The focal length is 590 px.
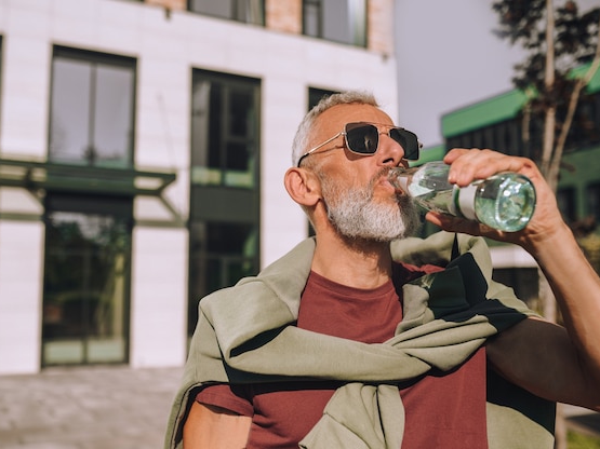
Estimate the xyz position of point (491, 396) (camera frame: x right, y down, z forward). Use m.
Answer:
(0.54, 0.48, 1.65)

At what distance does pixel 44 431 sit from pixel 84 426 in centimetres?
51

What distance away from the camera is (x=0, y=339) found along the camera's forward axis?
491 inches

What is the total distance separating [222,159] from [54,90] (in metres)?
4.28

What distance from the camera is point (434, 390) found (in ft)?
5.22

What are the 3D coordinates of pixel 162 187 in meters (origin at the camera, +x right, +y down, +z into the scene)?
(-3.28, -0.89, 13.95)

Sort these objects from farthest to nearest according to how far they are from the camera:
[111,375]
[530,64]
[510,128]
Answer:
1. [510,128]
2. [111,375]
3. [530,64]

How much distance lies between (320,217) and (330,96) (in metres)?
0.44

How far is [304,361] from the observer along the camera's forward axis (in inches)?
60.9

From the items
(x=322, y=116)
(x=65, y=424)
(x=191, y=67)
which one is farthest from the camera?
(x=191, y=67)

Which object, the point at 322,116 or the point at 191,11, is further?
the point at 191,11

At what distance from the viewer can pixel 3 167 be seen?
485 inches

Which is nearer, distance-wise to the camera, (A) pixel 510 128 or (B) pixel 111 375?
(B) pixel 111 375

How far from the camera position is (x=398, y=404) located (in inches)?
60.6

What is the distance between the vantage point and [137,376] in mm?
12498

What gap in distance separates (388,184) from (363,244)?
0.68 ft

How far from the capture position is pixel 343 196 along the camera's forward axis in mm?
1840

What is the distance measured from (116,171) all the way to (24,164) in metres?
1.93

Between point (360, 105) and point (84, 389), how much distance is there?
10.3m

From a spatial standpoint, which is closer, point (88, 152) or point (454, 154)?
point (454, 154)

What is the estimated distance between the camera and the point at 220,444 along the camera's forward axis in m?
1.63

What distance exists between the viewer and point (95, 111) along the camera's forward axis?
14.0m

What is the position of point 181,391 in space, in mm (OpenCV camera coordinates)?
(-348, 489, 1709)
